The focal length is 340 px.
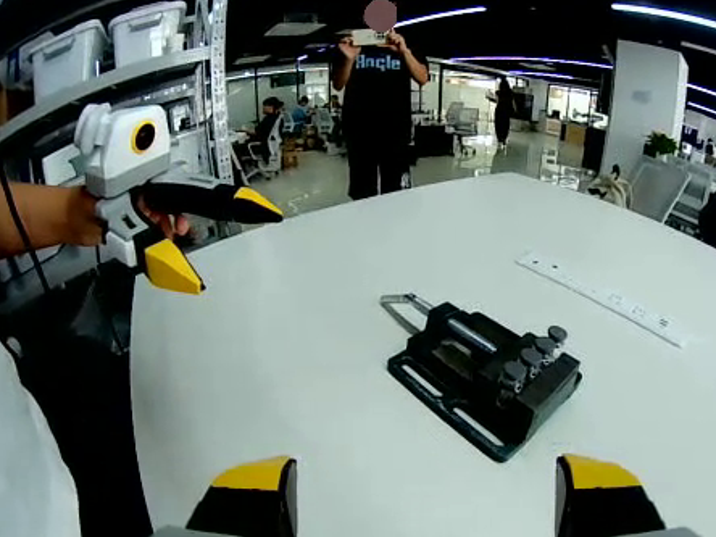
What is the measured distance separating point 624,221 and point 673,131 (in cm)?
424.2

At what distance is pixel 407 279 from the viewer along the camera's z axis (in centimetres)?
48.0

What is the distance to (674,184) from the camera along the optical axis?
0.846 m

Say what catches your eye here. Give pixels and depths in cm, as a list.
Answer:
- person [382, 94]: 141.4 cm

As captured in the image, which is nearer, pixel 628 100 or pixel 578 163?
pixel 628 100

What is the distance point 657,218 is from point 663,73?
13.345 feet

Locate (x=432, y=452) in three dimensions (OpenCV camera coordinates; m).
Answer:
(0.055, 0.146, 0.238)

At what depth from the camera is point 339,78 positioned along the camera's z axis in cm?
136.8

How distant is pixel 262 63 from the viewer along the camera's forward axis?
17.114ft

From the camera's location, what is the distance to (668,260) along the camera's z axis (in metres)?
0.486

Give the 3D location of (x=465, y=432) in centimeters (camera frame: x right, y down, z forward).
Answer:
(8.5, 13.5, 24.7)

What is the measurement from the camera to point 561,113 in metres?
4.728

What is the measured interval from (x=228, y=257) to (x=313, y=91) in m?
5.972

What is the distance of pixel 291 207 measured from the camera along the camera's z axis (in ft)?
10.544

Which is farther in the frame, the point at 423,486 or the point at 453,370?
the point at 453,370

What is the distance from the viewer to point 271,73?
532.4 cm

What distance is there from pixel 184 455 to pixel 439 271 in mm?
407
